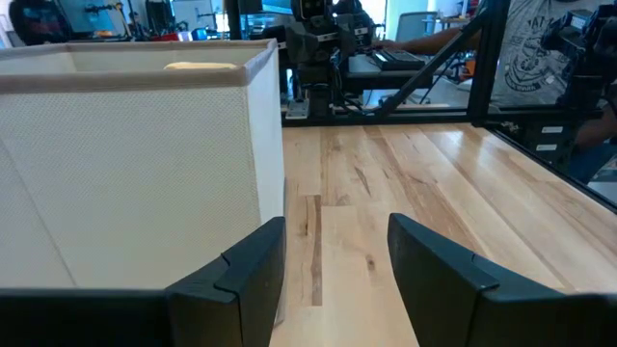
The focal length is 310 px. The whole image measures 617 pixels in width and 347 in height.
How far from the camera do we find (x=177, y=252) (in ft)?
0.74

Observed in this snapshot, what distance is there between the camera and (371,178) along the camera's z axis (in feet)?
1.56

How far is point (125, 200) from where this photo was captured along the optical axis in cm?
20.5

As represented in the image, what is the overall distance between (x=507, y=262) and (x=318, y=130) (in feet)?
1.50

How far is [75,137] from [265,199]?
12.4 centimetres

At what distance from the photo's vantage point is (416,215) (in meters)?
0.39

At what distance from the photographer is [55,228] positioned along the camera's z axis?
0.703ft

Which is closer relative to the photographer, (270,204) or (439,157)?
(270,204)

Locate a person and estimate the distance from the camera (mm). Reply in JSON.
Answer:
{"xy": [526, 48], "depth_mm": 847}

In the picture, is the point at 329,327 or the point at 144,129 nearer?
the point at 144,129

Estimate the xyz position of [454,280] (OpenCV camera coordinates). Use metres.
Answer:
(0.031, 0.022, 0.067)

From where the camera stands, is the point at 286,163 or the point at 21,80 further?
the point at 286,163

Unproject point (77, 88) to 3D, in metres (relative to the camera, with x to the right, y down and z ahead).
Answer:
(-0.130, -0.049, 0.172)

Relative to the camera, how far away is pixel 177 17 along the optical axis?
3609 mm

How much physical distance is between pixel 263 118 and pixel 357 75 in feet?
2.79

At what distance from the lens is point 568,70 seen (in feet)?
2.50

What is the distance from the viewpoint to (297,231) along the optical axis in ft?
1.21

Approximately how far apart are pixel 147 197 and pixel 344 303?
0.604 feet
